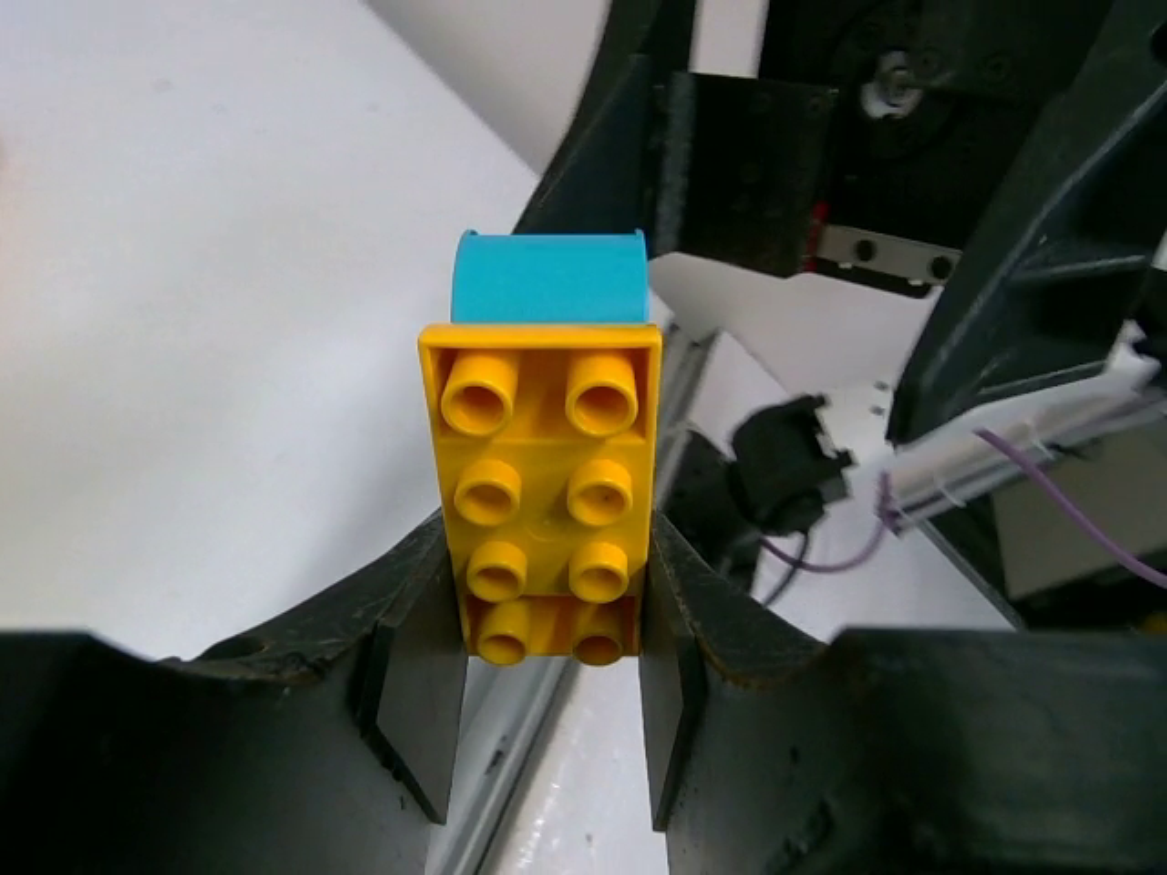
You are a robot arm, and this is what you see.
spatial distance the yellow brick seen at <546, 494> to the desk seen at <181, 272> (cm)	40.4
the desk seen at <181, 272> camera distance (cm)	42.2
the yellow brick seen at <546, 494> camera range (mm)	112
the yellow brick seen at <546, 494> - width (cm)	3.3
